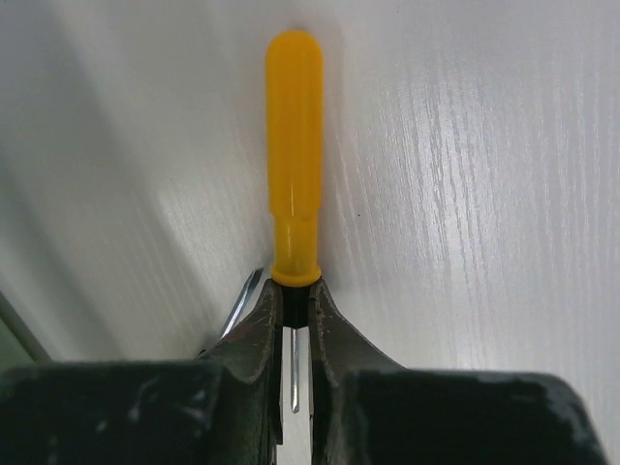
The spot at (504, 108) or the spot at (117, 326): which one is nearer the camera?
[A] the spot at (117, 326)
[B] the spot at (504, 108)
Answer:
[B] the spot at (504, 108)
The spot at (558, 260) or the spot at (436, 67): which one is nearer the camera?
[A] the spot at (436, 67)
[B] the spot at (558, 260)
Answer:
[A] the spot at (436, 67)
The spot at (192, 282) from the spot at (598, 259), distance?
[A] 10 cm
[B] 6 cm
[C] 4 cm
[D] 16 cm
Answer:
[D] 16 cm
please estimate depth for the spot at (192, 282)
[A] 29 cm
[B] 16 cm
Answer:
[B] 16 cm
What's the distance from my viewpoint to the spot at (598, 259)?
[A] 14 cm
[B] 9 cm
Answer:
[A] 14 cm
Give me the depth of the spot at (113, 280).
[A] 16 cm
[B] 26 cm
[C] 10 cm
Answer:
[A] 16 cm
